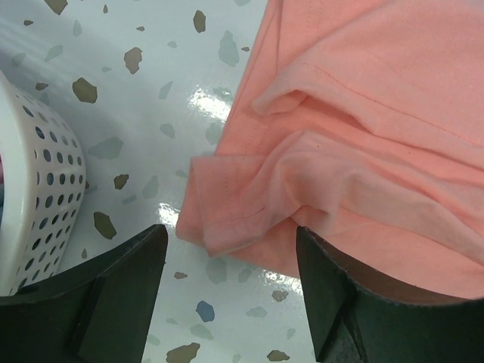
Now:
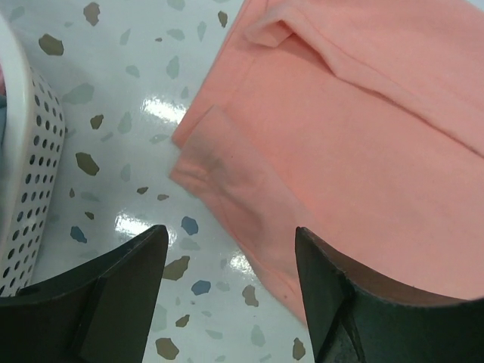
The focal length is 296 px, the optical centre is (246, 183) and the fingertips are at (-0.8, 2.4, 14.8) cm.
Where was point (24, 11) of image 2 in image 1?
[62, 50]
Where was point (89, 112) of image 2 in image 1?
[114, 169]
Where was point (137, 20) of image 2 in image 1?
[181, 72]
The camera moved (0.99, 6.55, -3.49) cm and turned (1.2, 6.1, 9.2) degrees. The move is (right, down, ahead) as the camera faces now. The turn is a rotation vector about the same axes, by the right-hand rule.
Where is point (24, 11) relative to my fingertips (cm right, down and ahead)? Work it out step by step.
Match in image 1: (62, 50)
Lens distortion: small
Without the rotation = (62, 50) rotated by (-1.2, -6.1, -9.2) degrees = (-4, 83)
Disparity in y = 83 - 11 = 72 px
Pixels from centre = 83 - 183 = -100 px
Depth = (focal length * move down - pixels from centre * move ahead) / disparity = (296 * 6.55 - (-100) * (-3.49)) / 72 = (1938.8 - 349) / 72 = 1589.8 / 72 = 22.1 cm
Right of the camera ≈ -16.8 cm
Down from the camera ≈ -13.0 cm
Offset = (right, down, depth) - fingertips = (-16.8, -13.0, 22.1) - (-0.8, 2.4, 14.8) = (-16.0, -15.4, 7.3) cm
Would the fingertips close on that exact spot? no
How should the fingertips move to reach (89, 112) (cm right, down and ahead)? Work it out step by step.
Match in image 1: (114, 169)
Lens distortion: small
Without the rotation = (114, 169) rotated by (-1.2, -6.1, -9.2) degrees = (74, 200)
Disparity in y = 200 - 112 = 88 px
Pixels from centre = 200 - 183 = 17 px
Depth = (focal length * move down - pixels from centre * move ahead) / disparity = (296 * 6.55 - 17 * (-3.49)) / 88 = (1938.8 - (-59.33)) / 88 = 1998.13 / 88 = 22.7 cm
Right of the camera ≈ -12.2 cm
Down from the camera ≈ -5.6 cm
Offset = (right, down, depth) - fingertips = (-12.2, -5.6, 22.7) - (-0.8, 2.4, 14.8) = (-11.4, -8.0, 7.9) cm
Would the fingertips close on that exact spot? no
